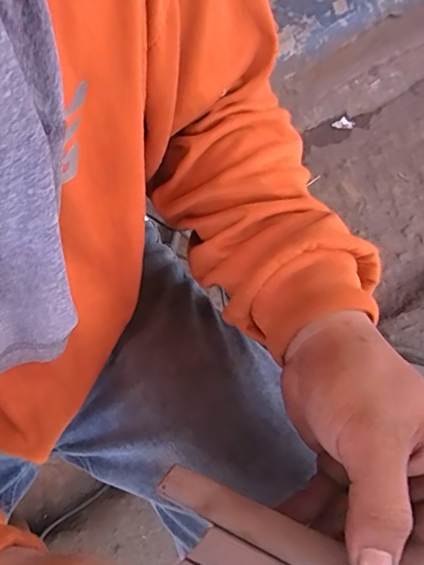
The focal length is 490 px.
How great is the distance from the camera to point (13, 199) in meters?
0.201

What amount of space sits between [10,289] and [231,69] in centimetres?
18.0

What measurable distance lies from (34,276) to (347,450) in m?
0.165

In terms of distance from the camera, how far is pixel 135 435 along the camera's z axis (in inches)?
13.15

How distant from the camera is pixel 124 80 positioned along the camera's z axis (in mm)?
231

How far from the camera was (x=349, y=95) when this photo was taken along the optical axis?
1.015 metres

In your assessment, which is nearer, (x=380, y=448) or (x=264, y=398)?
(x=380, y=448)

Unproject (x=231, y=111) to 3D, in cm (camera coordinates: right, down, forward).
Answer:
(1.0, -10.7, 32.3)

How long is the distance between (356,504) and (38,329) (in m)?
0.187

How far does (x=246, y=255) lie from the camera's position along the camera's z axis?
0.936ft

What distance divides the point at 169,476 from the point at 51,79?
193mm

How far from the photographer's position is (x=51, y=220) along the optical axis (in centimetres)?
21.5

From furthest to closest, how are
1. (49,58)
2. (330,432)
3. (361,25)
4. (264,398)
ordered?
(361,25) > (264,398) > (330,432) > (49,58)

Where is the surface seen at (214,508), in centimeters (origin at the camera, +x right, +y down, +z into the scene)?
(0.1, 10.9, 23.1)

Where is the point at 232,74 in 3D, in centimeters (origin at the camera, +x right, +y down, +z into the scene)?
(1.0, -12.1, 30.4)

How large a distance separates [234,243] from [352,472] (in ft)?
0.471

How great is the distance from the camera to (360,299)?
0.830ft

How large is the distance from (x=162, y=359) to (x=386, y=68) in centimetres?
89.8

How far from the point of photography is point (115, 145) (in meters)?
0.251

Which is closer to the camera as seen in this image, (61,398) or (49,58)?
(49,58)

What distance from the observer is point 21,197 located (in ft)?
0.664

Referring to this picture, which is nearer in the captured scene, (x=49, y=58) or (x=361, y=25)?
(x=49, y=58)

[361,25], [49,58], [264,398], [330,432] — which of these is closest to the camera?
[49,58]
